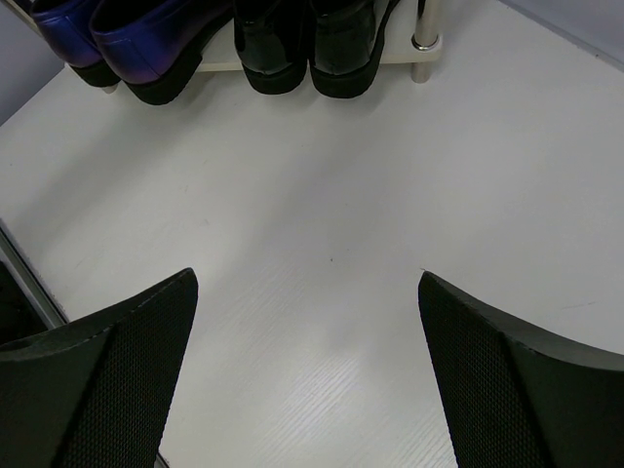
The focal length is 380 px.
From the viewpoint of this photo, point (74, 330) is 0.088 m away.
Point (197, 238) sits 0.490 m from the camera.
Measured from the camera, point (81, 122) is 0.576 m away.
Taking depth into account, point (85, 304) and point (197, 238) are 0.174 m apart.
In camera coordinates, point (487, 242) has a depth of 0.427 m.
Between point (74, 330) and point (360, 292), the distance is 0.368 m.
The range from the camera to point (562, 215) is 0.420 m.
